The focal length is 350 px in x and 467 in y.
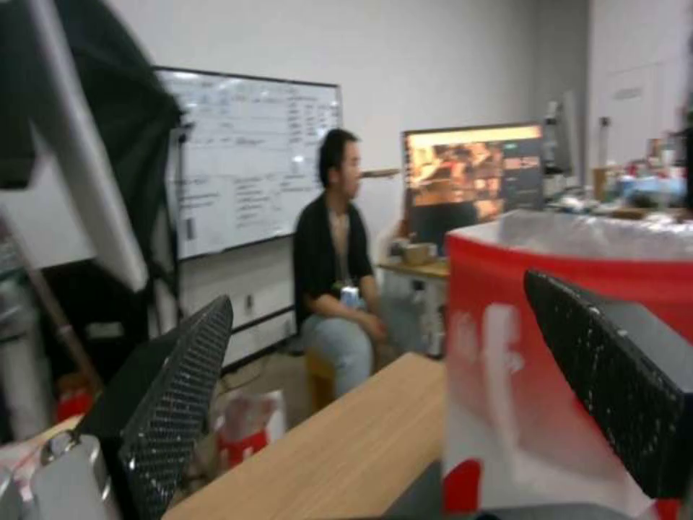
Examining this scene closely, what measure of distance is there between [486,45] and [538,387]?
5.109 m

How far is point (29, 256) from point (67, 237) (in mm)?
183

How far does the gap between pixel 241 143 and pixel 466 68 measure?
10.355 ft

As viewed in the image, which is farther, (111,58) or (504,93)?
(504,93)

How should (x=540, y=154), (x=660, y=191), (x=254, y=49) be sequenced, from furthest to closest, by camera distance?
(x=254, y=49) → (x=660, y=191) → (x=540, y=154)

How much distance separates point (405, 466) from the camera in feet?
1.837

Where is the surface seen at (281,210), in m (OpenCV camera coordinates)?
(-0.496, -0.305, 2.701)

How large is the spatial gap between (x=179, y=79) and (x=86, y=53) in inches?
56.06

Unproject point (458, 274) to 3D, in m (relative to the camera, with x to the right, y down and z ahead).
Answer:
(0.126, 0.009, 0.393)

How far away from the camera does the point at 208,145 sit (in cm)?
230.1

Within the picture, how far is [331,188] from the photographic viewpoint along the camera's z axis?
1.796 metres

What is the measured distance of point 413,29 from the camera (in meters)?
3.647

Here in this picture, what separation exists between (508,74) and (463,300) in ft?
18.244

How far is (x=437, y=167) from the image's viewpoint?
1495 mm

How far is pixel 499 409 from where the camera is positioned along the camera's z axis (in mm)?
369

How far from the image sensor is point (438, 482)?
1.713 ft

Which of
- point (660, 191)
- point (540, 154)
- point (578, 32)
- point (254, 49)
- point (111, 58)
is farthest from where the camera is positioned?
point (578, 32)

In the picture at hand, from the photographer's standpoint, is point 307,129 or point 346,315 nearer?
point 346,315

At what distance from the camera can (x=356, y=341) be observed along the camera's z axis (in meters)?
1.653

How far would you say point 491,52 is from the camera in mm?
4689

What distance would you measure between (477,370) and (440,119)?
4018mm

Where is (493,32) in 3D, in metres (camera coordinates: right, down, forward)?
(1.996, -2.343, 4.697)
